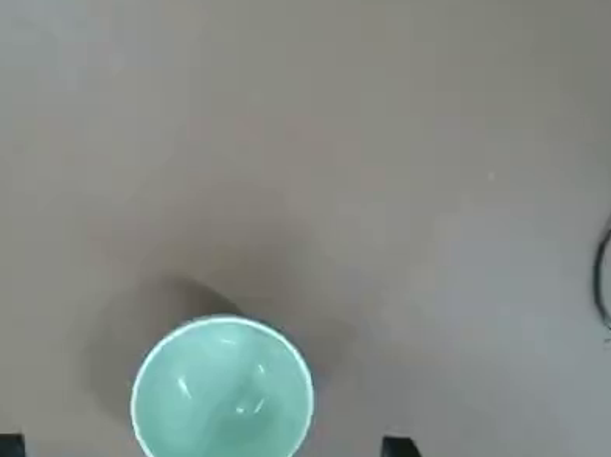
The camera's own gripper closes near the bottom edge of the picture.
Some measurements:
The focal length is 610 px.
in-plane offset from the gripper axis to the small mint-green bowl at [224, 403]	left: 0.007 meters, down: 0.097 meters
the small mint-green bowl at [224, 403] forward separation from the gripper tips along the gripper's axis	0.273 meters
